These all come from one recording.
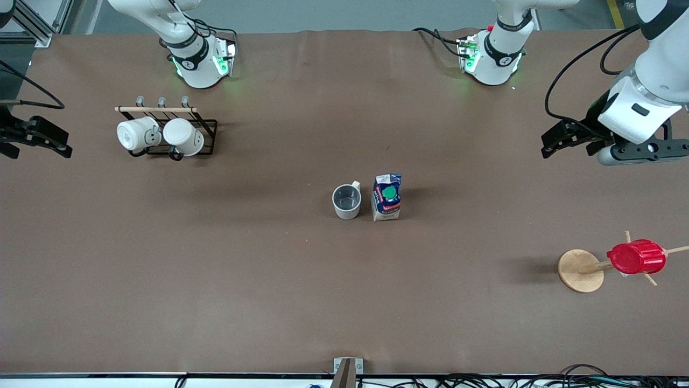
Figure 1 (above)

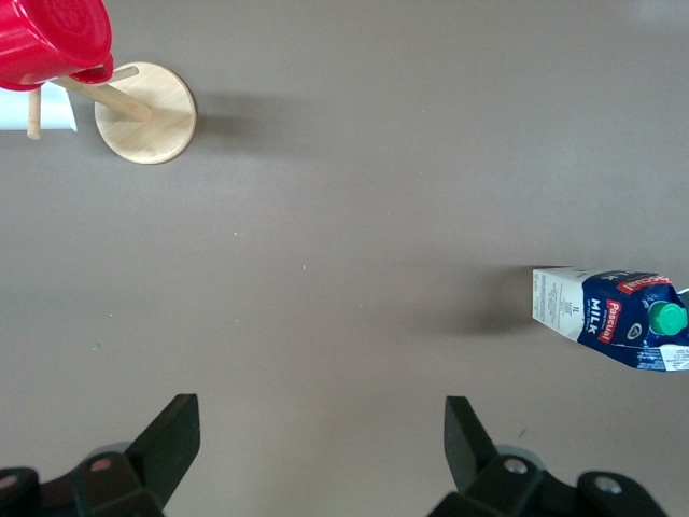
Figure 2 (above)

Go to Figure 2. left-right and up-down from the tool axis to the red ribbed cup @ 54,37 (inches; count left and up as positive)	[+6.7, +7.6]
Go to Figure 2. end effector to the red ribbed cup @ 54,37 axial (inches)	4.3
